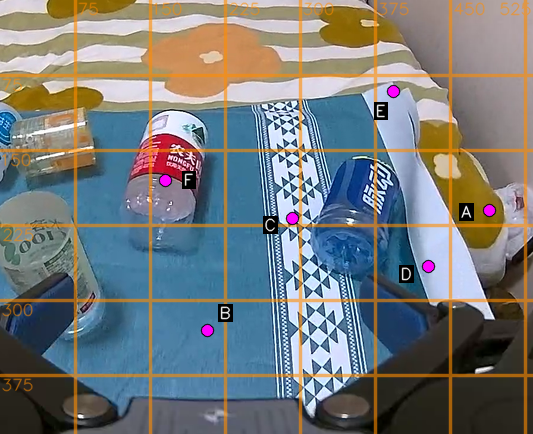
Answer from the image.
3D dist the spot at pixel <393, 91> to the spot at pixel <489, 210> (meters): 0.253
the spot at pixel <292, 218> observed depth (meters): 0.413
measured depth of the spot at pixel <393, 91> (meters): 0.524
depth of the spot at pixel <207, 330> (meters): 0.336
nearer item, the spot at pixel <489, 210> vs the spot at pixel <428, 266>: spot at pixel <428, 266>
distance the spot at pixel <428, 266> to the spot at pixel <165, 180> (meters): 0.223
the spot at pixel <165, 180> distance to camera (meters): 0.353
